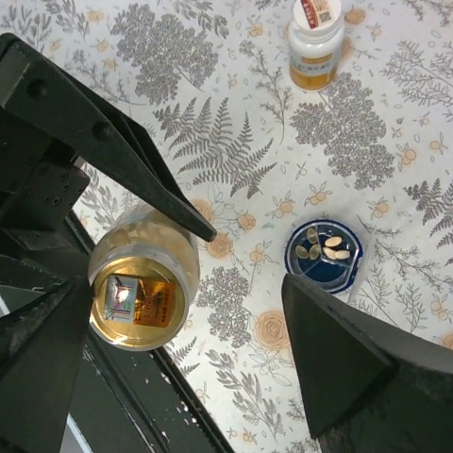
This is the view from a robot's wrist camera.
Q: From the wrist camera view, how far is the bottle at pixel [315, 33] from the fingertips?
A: 28.8 cm
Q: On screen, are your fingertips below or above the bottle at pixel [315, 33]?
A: below
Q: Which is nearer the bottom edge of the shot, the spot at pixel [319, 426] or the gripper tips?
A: the spot at pixel [319, 426]
